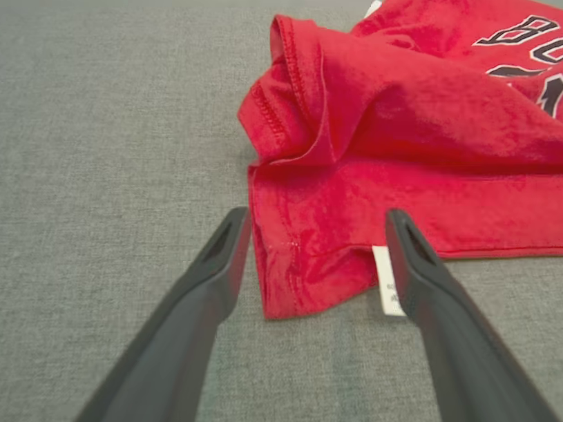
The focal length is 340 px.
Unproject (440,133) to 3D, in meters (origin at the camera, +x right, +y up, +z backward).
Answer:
(0.081, 0.040, -0.165)

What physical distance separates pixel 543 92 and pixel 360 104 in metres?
0.12

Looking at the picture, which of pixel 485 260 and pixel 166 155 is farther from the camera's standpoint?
pixel 166 155

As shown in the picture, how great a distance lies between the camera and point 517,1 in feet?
0.83

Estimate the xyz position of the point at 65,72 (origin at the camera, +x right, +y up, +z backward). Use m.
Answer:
(-0.145, 0.094, -0.229)

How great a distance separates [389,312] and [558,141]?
0.13 metres

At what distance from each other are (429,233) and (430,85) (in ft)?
0.24

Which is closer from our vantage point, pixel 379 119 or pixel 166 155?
pixel 379 119

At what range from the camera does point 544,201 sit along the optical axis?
6.77 inches

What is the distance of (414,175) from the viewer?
0.18 meters

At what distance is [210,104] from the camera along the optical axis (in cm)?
21.4

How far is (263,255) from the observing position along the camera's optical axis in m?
0.15

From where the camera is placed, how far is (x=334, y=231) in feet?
0.53

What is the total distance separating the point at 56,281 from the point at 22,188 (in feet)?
0.20

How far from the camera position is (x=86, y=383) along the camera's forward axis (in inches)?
5.22

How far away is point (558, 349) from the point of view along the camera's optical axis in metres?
0.14

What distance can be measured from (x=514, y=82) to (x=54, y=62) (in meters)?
0.30

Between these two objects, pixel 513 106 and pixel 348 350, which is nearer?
pixel 348 350

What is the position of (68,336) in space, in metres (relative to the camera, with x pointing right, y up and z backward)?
(-0.086, -0.051, -0.140)

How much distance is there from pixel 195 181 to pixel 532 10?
0.30 meters

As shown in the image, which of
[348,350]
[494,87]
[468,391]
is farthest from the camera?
[494,87]

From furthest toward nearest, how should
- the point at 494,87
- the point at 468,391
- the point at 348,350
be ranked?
the point at 494,87 → the point at 348,350 → the point at 468,391

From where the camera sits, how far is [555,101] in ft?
0.64
